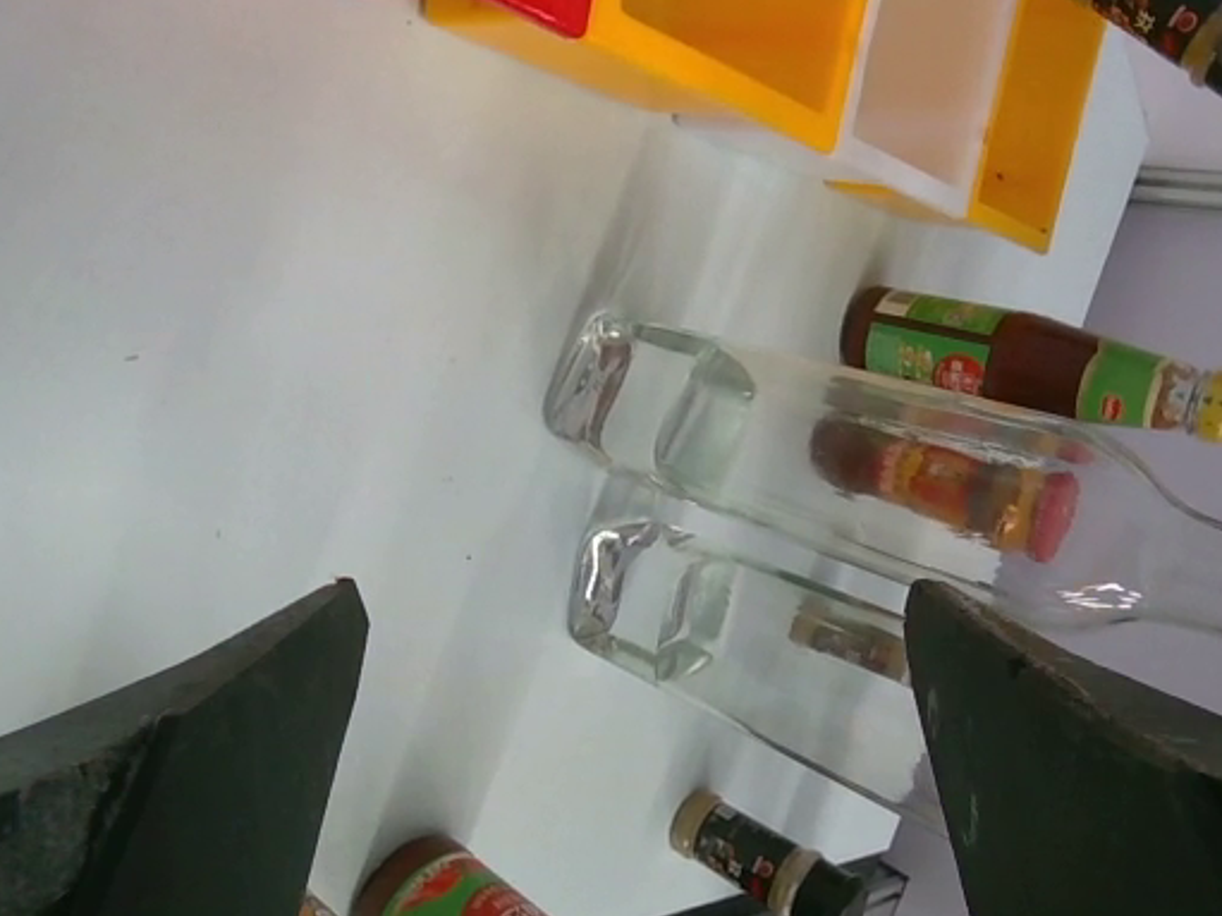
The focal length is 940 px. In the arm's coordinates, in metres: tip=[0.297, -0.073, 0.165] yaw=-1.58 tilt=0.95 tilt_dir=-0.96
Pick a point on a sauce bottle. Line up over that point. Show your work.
Sauce bottle: at (1003, 355)
Where the gripper would land: (180, 409)
Error right in the image ~ 0.360 m
Error up in the image ~ -0.041 m, ignoring height (the point only appears above the landing spot because of the viewpoint)
Image right, in the arm's axes = (cos(yaw), sin(yaw)) = (cos(-1.58), sin(-1.58)) = (-0.009, -1.000)
Image up, in the arm's axes = (-sin(yaw), cos(yaw)) = (1.000, -0.009)
Move = error right * image right + error up * image up = 0.360 * (-0.009, -1.000) + (-0.041) * (1.000, -0.009) = (-0.044, -0.360) m
Target = tip + move = (0.297, -0.073) + (-0.044, -0.360) = (0.253, -0.433) m
Distance to move = sqrt((-0.044)**2 + (-0.360)**2) = 0.363 m
Already lined up (within 0.02 m)? 0.363 >= 0.02, so no
